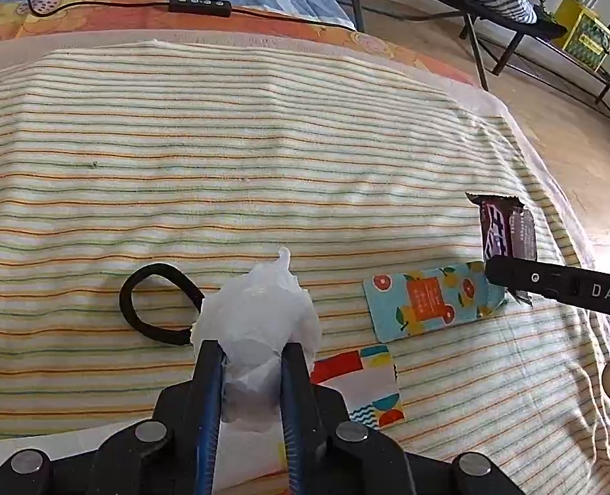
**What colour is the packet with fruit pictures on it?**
The packet with fruit pictures is light blue.

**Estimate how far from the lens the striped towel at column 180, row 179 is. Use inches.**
Estimated at 8.5 inches.

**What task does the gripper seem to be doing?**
Picking up crumpled tissue

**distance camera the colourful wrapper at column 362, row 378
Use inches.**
Roughly 6.9 inches.

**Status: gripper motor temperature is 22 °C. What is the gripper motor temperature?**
22 °C

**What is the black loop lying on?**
The black loop is lying on the striped cloth.

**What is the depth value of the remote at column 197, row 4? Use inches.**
Somewhere near 14.2 inches.

